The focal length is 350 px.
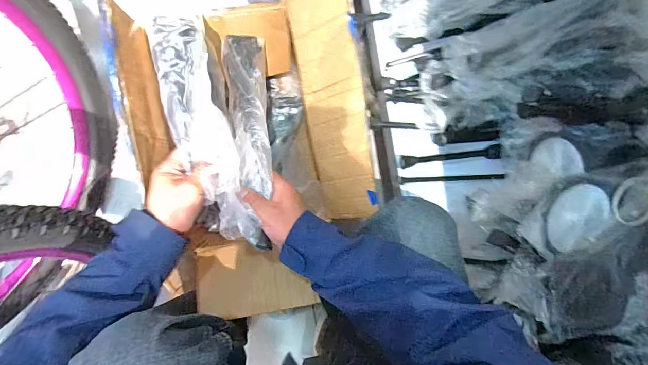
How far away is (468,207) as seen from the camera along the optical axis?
0.618 metres

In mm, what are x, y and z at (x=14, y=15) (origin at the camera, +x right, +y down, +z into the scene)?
(-442, -238, 495)

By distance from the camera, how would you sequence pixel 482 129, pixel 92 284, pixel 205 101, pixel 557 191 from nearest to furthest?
pixel 92 284 < pixel 205 101 < pixel 557 191 < pixel 482 129

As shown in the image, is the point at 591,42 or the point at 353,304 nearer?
the point at 353,304

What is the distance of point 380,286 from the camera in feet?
1.375

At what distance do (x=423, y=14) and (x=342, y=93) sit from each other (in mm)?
186

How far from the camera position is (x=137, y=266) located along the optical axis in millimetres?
400

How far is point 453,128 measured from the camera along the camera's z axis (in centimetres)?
59.7

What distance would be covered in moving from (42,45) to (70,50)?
0.036m

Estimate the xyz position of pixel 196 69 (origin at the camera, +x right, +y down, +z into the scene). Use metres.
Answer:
(-0.167, -0.148, 0.463)

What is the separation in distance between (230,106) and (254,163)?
0.135 meters

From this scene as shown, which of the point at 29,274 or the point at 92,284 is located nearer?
the point at 92,284

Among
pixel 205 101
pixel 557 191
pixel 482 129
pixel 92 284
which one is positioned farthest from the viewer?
pixel 482 129

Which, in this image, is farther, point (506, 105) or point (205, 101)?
point (506, 105)

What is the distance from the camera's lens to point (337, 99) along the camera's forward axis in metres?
0.559

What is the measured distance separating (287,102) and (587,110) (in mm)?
528

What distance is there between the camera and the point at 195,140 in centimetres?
47.0

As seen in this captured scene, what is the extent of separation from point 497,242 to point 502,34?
0.320 m

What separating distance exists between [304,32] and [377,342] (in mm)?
466

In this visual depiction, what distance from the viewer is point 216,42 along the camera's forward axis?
2.003 ft

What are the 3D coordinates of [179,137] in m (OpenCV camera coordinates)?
(-0.189, -0.058, 0.459)

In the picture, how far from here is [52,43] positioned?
0.546m

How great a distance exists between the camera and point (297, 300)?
0.564 metres
